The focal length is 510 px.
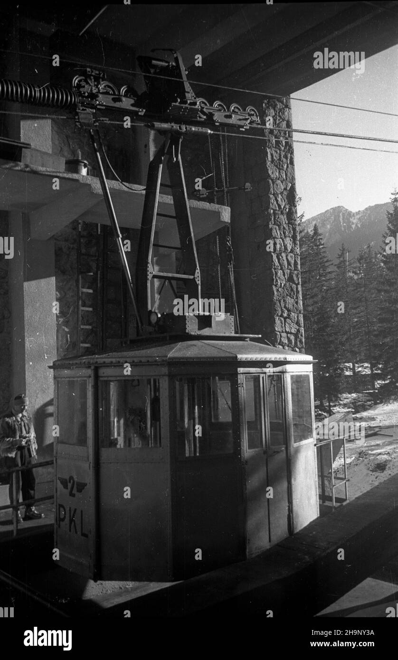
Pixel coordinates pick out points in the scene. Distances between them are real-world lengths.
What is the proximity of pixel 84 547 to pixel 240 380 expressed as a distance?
266 cm

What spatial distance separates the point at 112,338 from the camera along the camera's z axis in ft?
40.8

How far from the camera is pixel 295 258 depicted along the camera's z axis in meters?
14.1

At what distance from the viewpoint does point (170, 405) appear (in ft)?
18.3

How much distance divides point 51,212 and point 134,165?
354cm

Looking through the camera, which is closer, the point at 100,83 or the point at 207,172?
the point at 100,83

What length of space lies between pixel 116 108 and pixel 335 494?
12913mm

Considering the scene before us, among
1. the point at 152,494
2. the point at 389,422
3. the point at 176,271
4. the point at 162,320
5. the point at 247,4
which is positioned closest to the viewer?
the point at 152,494

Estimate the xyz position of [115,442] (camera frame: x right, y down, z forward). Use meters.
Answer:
(-0.96, 1.29, 5.81)

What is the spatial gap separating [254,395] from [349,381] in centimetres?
3107

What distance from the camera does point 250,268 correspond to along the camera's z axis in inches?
548

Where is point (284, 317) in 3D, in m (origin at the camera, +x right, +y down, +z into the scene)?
(2.31, -0.34, 13.61)

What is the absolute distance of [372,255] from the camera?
4641 cm

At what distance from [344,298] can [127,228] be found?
97.4ft

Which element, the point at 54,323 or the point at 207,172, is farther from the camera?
the point at 207,172

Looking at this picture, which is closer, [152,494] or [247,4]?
[152,494]

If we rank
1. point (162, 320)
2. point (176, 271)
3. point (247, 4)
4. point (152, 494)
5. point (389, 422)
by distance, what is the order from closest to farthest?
point (152, 494)
point (162, 320)
point (247, 4)
point (176, 271)
point (389, 422)

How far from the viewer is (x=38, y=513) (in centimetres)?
837

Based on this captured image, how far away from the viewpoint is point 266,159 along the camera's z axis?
13727 millimetres

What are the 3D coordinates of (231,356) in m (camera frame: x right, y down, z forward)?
(0.37, 0.31, 5.85)

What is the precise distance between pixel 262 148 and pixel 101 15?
16.8 feet

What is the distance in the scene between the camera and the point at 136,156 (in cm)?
1254

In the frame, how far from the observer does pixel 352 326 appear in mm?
37531
